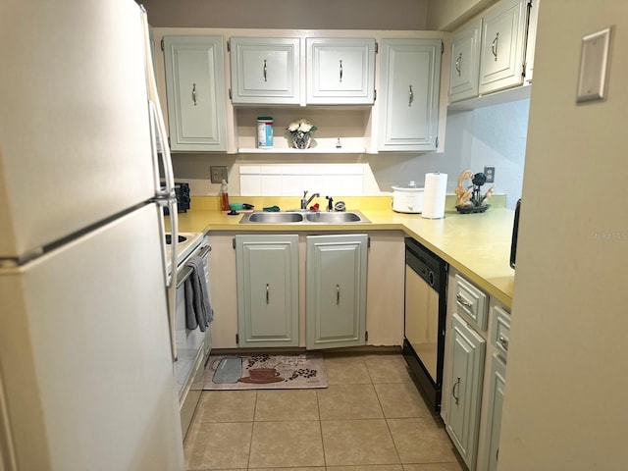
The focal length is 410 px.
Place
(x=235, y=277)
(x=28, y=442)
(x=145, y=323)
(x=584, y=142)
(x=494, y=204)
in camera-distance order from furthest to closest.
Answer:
(x=494, y=204) → (x=235, y=277) → (x=145, y=323) → (x=584, y=142) → (x=28, y=442)

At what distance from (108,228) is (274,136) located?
237cm

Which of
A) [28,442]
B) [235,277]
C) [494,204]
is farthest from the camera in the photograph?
[494,204]

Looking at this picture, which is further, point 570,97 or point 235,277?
point 235,277

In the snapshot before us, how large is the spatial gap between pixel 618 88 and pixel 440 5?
8.18 feet

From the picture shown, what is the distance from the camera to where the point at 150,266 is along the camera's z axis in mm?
1126

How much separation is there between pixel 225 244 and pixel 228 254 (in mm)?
66

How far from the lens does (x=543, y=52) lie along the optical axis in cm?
86

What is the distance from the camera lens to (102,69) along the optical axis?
84 centimetres

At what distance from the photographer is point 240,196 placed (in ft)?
10.3

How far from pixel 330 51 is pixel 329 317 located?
174 centimetres

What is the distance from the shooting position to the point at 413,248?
95.0 inches

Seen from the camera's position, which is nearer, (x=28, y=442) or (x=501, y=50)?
(x=28, y=442)

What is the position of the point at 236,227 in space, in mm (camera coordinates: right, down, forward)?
(-481, -52, 2590)

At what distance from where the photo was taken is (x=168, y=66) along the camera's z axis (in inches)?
105

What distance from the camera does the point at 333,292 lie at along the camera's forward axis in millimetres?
2709

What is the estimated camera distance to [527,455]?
0.93m

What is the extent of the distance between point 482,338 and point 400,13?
2.49 metres

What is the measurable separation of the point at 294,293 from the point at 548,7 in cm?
213

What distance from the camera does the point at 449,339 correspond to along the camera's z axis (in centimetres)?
190

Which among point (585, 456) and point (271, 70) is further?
point (271, 70)

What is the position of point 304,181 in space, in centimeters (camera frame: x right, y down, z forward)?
(-7, -41, 315)

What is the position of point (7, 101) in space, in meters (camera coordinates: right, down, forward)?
(-0.41, -0.18, 0.55)
